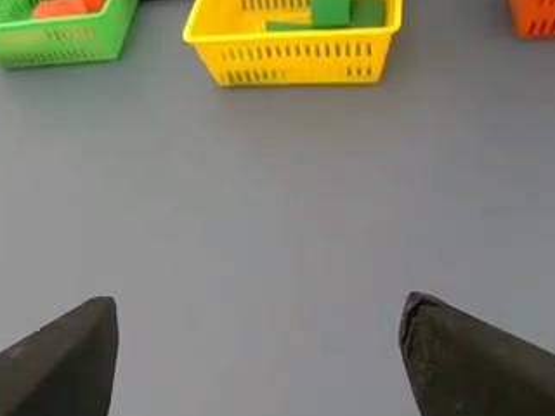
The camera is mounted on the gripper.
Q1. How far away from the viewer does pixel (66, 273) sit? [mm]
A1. That's 370 mm.

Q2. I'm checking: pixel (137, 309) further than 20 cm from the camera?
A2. yes

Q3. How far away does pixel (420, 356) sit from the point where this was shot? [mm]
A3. I'd estimate 101 mm.

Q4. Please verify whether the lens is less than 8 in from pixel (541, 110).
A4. no

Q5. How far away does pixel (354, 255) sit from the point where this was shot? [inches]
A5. Depth: 13.7 in.

